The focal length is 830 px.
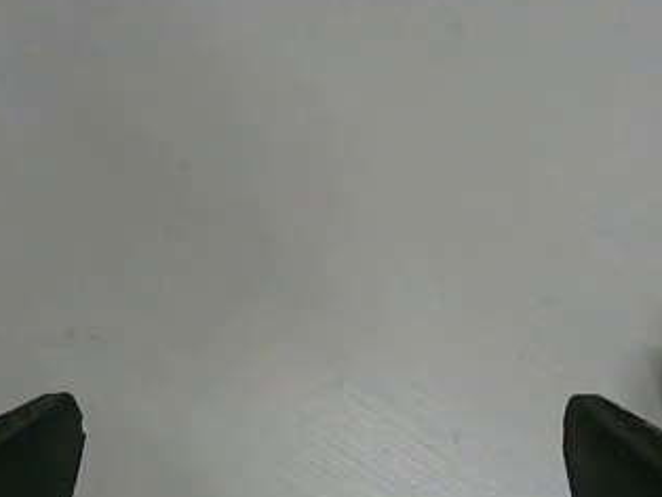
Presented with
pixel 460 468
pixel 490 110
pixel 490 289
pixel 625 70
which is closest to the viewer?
pixel 460 468

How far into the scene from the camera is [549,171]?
33.8cm

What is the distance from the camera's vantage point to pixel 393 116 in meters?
0.32

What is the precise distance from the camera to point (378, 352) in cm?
29.5

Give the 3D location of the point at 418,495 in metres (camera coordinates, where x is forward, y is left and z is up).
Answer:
(0.284, -0.031, -0.088)

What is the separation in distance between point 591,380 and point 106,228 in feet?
0.62

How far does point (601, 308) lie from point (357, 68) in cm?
13.6

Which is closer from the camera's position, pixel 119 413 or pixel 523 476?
pixel 119 413

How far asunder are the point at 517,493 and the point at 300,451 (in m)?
0.08

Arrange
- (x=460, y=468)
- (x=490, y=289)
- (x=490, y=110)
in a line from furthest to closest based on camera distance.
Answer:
(x=490, y=110)
(x=490, y=289)
(x=460, y=468)

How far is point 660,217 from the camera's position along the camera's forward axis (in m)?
0.35

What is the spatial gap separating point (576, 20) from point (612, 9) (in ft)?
0.07

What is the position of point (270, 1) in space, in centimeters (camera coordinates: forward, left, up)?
(32.1, 2.2, 9.3)

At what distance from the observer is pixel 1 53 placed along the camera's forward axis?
28.4 cm

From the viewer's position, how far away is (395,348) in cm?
29.7

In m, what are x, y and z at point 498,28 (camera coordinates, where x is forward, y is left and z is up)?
(0.349, -0.070, 0.091)

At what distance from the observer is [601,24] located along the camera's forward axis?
1.204 ft

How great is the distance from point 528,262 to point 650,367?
2.66 inches

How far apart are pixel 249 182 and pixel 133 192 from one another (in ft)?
0.13

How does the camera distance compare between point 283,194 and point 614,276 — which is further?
point 614,276

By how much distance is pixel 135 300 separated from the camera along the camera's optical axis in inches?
10.82

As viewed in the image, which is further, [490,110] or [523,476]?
[490,110]

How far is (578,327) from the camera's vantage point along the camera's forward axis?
0.32 meters
